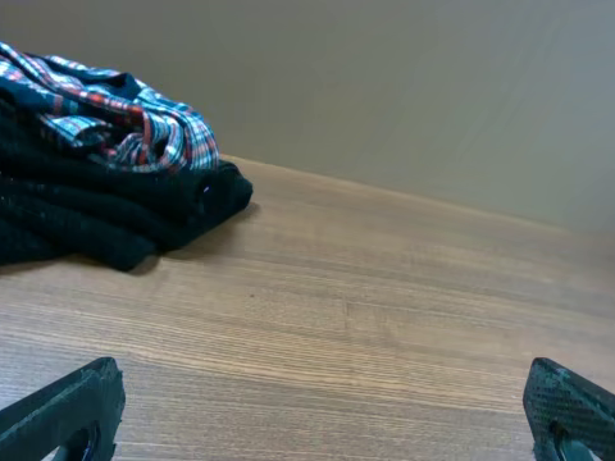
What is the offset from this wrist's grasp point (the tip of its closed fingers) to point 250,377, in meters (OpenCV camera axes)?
(-0.044, 0.070, 0.202)

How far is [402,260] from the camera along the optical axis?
476mm

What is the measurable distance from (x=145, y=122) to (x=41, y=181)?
94mm

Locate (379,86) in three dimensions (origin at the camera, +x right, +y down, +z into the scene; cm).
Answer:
(9.9, -19.6, 56.2)

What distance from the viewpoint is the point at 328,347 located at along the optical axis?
1.107ft

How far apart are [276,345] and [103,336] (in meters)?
0.124

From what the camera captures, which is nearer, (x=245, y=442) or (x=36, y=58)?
(x=245, y=442)

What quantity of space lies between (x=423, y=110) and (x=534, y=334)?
33.0 centimetres

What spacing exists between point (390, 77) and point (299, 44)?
5.05 inches

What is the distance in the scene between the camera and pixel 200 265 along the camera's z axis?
1.276 feet

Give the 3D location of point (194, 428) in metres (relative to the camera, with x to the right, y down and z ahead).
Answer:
(-0.069, 0.122, 0.257)

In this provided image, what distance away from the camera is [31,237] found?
0.334 meters

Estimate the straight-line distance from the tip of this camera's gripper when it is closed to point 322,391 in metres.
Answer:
0.222

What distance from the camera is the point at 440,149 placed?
1.997 feet

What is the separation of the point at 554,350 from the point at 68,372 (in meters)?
0.420

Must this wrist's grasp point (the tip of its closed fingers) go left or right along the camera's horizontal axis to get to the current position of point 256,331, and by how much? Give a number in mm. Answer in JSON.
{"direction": "left", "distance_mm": 44}

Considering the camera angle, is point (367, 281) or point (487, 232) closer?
point (367, 281)

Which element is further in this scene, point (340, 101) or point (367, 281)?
point (340, 101)

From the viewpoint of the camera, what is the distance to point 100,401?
0.088 metres

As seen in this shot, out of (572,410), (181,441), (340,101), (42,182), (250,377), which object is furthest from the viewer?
(340,101)

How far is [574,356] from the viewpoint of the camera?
0.398 meters

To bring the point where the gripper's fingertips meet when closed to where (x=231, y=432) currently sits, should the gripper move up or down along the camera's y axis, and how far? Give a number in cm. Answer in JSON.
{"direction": "down", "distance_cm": 9.2}

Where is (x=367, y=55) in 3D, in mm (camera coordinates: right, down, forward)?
(79, -229, 541)

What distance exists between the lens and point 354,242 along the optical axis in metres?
0.484

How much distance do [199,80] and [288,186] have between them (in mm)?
184

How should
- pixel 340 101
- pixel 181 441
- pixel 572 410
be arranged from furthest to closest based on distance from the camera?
pixel 340 101 > pixel 181 441 > pixel 572 410

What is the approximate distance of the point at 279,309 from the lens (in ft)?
1.189
